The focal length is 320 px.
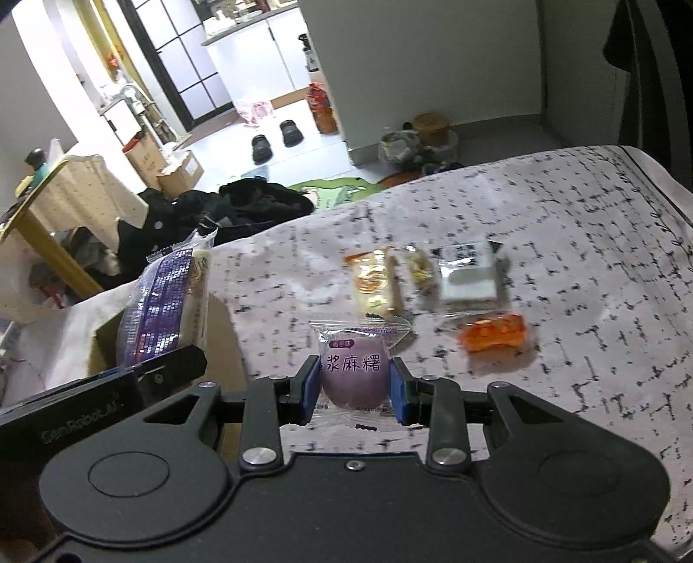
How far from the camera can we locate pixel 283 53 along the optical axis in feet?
5.908

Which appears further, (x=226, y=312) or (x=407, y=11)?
(x=407, y=11)

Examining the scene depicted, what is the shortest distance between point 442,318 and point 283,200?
926 millimetres

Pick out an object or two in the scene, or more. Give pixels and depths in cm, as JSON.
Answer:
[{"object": "soft round purple mochi packet", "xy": [354, 375], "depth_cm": 12.6}]

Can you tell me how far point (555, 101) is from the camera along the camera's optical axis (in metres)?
0.998

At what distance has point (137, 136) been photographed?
4.633 feet

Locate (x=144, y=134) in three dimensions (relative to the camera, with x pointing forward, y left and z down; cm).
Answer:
(142.9, 121.8, -88.1)

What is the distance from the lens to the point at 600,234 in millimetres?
261

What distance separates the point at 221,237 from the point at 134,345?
867 mm

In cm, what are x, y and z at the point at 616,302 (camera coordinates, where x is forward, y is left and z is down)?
(21.7, -23.1, 1.4)

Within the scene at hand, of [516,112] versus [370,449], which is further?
[516,112]

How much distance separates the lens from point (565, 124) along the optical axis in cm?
99.9

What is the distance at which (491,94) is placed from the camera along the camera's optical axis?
3.562 ft

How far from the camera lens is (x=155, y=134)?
2.311 m

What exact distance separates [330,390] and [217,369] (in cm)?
15.6

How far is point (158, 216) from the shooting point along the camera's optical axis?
3.892 feet

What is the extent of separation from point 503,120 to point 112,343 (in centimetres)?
148.9

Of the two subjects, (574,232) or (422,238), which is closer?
(574,232)
